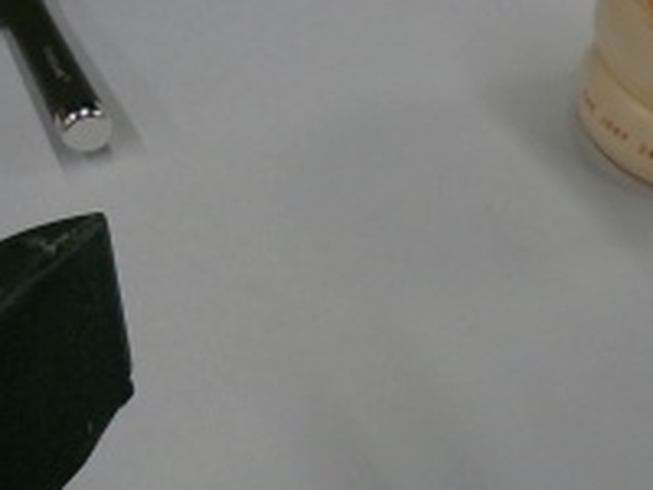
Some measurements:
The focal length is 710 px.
| depth reading for the point at (605,151) | 28 cm. |
| the point at (631,341) distance from viewpoint | 22 cm. |
| distance the point at (644,409) to the point at (246,210) | 15 cm. |
| camera depth of the point at (334,135) | 29 cm. |
| camera range to the point at (432,380) | 22 cm. |
